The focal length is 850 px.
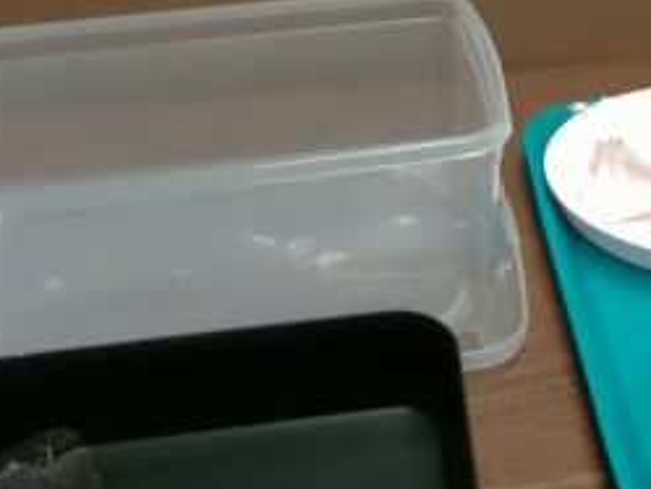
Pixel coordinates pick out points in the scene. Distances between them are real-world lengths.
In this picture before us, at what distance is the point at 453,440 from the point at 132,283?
129mm

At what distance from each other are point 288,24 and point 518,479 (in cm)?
26.1

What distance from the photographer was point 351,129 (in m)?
0.48

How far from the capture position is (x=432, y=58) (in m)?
0.45

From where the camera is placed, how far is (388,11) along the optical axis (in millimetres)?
439

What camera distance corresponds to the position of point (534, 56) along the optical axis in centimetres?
59.8

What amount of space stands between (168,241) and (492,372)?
0.451 ft

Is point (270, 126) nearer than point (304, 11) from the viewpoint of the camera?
No

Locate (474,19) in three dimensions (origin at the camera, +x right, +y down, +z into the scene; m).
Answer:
(0.070, -0.107, 0.394)

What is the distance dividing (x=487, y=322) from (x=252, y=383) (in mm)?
94

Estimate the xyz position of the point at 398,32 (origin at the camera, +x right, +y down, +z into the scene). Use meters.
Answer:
(0.039, -0.112, 0.444)

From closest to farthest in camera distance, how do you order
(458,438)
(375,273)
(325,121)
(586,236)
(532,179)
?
(458,438) < (375,273) < (586,236) < (532,179) < (325,121)

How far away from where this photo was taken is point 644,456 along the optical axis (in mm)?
296

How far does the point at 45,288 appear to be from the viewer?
33.0 centimetres

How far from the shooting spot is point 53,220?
31.3cm

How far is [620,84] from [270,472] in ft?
1.22

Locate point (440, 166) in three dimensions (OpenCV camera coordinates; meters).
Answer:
(0.041, -0.028, 0.298)

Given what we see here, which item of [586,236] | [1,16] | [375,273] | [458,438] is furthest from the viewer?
[1,16]

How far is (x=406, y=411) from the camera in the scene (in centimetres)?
33.8

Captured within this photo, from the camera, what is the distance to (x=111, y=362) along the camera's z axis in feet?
1.09

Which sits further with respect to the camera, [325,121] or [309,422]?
[325,121]

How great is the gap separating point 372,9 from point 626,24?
23.8cm

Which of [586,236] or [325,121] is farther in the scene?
[325,121]
